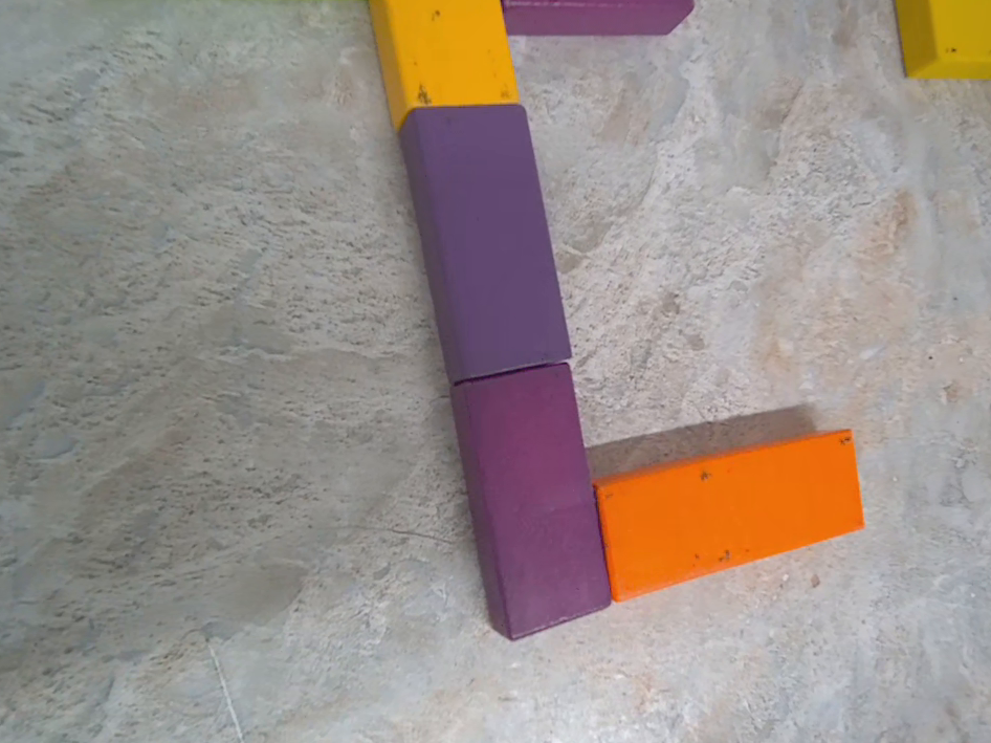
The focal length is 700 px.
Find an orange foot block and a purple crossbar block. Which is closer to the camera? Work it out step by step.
Orange foot block: pixel (696, 518), depth: about 18.3 cm
Purple crossbar block: pixel (472, 169), depth: about 16.3 cm
Comparison: 16.3 < 18.3
Closer: purple crossbar block
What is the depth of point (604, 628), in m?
0.187
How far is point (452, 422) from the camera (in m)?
0.173
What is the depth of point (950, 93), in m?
0.250
